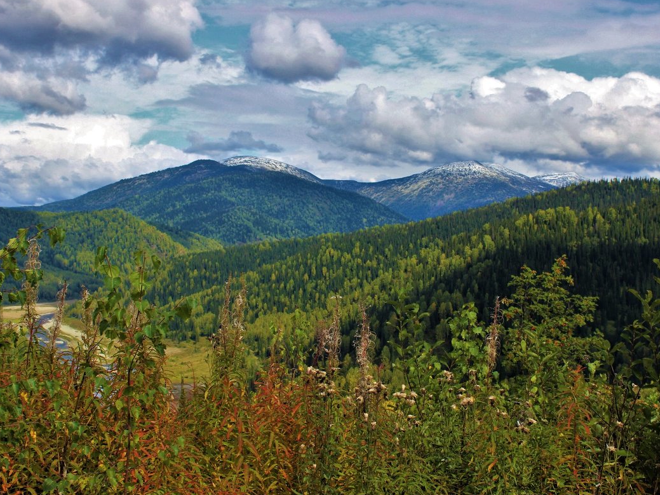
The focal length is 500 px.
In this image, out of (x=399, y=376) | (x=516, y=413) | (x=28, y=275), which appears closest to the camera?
(x=28, y=275)

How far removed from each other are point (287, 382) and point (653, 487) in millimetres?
5865

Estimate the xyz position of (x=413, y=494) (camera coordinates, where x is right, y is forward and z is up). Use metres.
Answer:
(1.09, 6.57, -3.23)

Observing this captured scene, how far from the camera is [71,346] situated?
315 inches

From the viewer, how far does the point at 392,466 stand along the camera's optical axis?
23.2 ft

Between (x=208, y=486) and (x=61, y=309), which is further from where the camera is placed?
(x=61, y=309)

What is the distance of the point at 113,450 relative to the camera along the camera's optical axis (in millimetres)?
6410

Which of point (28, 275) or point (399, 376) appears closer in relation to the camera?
point (28, 275)

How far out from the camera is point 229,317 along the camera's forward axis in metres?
8.55

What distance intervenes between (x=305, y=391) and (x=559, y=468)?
150 inches

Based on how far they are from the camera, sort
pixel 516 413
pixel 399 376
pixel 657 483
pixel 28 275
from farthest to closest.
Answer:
pixel 399 376 > pixel 516 413 > pixel 657 483 > pixel 28 275

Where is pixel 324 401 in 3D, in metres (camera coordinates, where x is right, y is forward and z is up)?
(-0.08, 7.52, -2.29)

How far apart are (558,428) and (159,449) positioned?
5.73 metres

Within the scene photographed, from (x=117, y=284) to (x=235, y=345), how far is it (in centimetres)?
344

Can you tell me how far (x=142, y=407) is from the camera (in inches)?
269

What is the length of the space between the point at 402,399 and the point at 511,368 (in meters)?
8.13

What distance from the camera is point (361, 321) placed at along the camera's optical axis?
23.9 feet

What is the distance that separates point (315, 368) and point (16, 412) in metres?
4.18

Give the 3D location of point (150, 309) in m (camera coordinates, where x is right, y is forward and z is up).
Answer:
(-1.73, 4.92, -0.60)

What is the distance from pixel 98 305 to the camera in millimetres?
5109

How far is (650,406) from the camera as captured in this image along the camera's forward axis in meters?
7.60

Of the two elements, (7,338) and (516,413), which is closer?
(7,338)

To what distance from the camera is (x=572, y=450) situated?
7.20 meters
